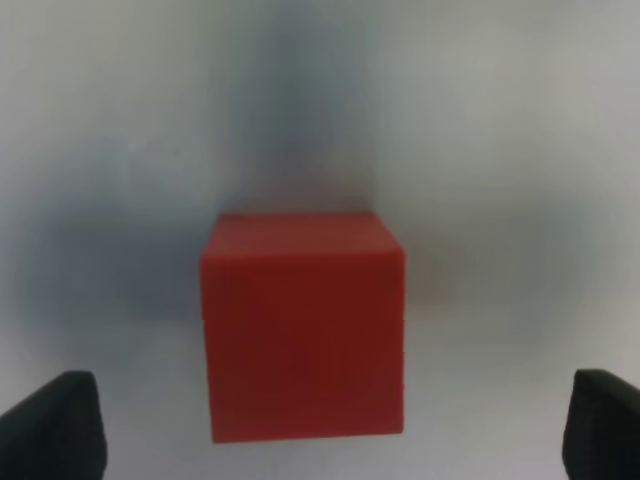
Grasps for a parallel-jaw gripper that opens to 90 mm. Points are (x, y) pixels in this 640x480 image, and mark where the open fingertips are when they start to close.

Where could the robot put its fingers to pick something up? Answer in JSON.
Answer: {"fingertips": [[174, 305], [426, 298]]}

